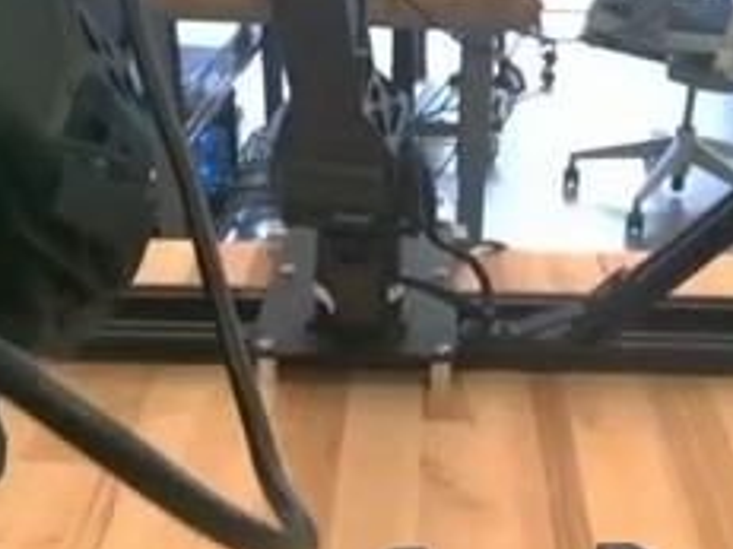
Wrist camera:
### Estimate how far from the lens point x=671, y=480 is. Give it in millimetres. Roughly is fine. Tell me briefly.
Point x=671, y=480 appears at a camera distance of 539 mm.

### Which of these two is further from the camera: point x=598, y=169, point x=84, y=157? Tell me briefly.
From the camera's viewpoint, the farther of point x=598, y=169 and point x=84, y=157 is point x=598, y=169.

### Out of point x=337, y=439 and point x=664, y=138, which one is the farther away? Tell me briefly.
Looking at point x=337, y=439 and point x=664, y=138, the one further back is point x=664, y=138.

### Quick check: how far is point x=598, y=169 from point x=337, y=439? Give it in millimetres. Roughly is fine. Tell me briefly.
A straight line from point x=598, y=169 to point x=337, y=439 would be 2973 mm long.

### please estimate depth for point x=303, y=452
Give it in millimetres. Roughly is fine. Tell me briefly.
The camera is separated from point x=303, y=452 by 569 mm.

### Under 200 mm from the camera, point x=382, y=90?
no

